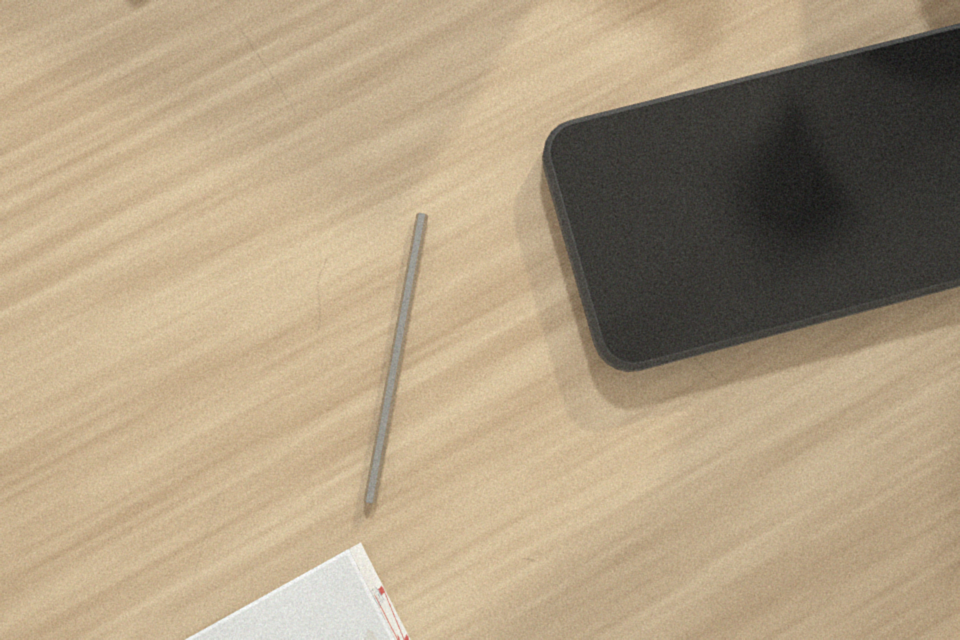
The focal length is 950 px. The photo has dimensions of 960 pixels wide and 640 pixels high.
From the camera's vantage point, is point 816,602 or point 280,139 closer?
point 816,602

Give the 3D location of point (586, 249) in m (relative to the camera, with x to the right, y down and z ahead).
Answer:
(0.030, -0.020, 0.266)

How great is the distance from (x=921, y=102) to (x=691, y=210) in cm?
7.5

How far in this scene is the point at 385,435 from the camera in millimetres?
262

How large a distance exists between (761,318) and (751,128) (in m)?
0.056

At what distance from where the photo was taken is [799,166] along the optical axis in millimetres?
271

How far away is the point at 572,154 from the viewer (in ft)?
0.888

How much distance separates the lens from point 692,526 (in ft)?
0.857

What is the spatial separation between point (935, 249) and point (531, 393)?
0.121 m

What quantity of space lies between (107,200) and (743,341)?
0.614 ft

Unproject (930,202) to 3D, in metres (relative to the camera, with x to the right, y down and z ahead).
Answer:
(0.128, -0.033, 0.269)

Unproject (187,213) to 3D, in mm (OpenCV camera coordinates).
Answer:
(-85, -31, 275)

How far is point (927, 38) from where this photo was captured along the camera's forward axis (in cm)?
27.8

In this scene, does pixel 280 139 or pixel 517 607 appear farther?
pixel 280 139

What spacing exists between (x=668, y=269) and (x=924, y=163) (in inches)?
3.18

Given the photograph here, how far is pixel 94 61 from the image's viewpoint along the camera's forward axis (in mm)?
283

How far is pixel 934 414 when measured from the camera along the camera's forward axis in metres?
0.267

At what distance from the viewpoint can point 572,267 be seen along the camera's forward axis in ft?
0.887

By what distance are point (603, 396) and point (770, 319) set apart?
0.051 metres

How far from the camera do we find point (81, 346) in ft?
0.881
